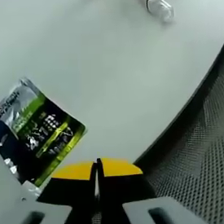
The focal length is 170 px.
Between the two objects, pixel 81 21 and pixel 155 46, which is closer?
pixel 155 46

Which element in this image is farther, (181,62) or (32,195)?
(181,62)

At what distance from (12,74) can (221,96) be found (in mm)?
338

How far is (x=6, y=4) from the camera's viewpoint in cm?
45.9

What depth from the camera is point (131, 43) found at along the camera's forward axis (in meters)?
0.242

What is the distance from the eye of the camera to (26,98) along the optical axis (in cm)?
24.0

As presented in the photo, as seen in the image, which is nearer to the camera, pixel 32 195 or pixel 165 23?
pixel 32 195

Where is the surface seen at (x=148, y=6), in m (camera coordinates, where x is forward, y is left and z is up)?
(0.246, -0.067, 0.175)

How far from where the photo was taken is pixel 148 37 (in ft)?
0.787

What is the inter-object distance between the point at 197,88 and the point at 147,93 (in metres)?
0.066

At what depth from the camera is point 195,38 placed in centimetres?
22.1

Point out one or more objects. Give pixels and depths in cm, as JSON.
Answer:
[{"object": "flat green-and-black foil pouch", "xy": [34, 128], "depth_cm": 21.6}]

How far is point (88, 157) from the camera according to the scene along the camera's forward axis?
0.624ft

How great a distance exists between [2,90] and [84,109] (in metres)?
0.173

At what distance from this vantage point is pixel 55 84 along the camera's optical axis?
241mm

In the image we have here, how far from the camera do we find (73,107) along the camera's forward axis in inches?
8.62

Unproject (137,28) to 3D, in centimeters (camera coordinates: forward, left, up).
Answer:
(25.2, -4.5, 13.2)

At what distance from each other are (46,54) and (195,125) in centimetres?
26.1
